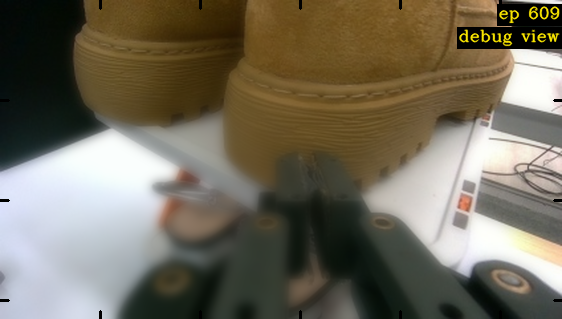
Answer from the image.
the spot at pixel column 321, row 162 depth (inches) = 3.6
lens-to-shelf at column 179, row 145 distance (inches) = 6.0
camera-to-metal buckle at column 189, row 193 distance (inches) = 9.1
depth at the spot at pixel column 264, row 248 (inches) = 2.4
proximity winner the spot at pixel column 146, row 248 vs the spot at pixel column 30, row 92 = spot at pixel column 146, row 248
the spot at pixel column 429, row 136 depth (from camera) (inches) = 6.1
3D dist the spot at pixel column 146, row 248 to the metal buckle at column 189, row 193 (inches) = 4.2
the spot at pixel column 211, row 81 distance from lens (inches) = 7.1
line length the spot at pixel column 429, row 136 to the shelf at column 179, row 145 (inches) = 5.2
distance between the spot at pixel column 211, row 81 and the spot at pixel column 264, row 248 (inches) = 5.6
